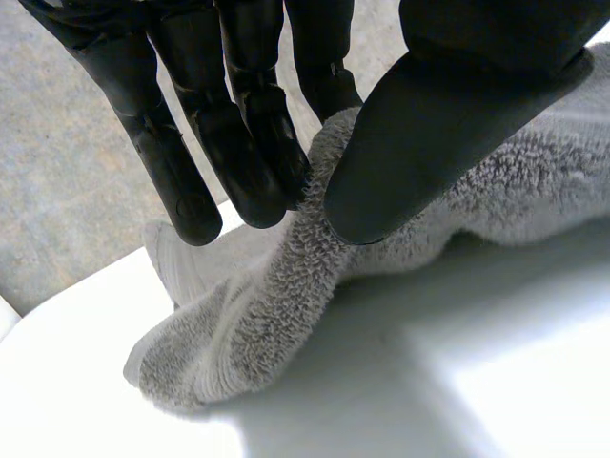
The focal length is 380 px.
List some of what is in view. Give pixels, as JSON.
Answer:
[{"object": "towel", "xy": [287, 287]}]

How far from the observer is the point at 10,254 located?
59.3 centimetres

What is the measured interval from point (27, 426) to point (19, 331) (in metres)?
0.269

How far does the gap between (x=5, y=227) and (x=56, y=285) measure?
119mm

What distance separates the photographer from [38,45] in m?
0.535

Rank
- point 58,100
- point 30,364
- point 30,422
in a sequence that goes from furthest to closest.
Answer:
point 58,100 → point 30,364 → point 30,422

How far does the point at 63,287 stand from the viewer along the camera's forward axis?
2.057 ft

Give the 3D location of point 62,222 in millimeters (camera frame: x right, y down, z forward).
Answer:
(-396, -15, 604)

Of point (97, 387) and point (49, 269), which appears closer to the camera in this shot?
point (97, 387)

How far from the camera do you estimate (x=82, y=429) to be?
0.295 meters

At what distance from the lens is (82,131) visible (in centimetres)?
57.9

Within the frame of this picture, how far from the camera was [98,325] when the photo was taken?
0.444m

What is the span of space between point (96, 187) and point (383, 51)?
22.07 inches

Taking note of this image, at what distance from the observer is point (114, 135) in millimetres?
595

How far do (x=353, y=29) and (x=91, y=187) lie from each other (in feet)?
1.728

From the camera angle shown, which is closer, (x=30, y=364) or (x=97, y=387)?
(x=97, y=387)

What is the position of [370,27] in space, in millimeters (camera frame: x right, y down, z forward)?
(117, -373, 676)

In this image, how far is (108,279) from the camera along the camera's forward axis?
579mm
